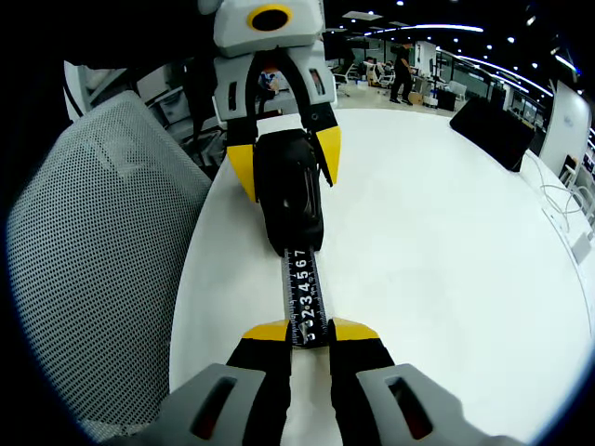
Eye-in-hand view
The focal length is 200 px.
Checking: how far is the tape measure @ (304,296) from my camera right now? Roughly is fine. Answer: approx. 13 centimetres
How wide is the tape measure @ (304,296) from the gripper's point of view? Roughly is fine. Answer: approx. 2 centimetres
